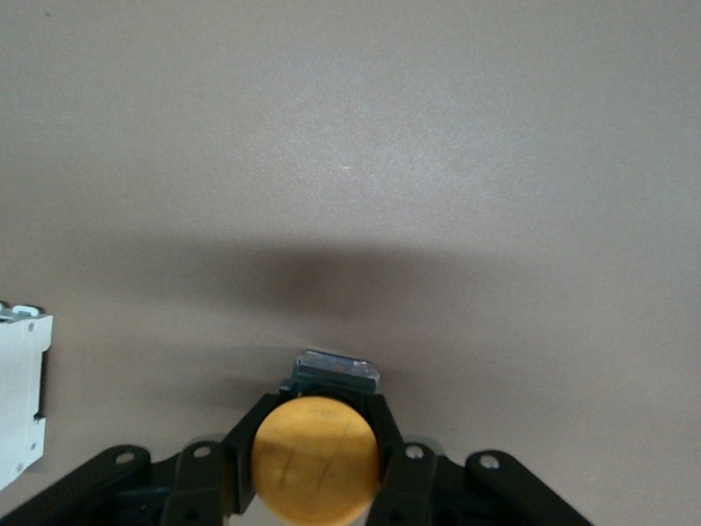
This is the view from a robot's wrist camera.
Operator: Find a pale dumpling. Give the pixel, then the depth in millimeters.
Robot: I don't see any pale dumpling in this image.
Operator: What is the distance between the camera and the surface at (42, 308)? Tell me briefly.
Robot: About 198 mm from the camera.
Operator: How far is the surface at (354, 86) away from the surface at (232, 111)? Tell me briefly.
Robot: I'd say 55 mm.
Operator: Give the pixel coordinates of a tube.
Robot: No tube in view, so I can't say.
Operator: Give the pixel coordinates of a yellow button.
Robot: (315, 458)
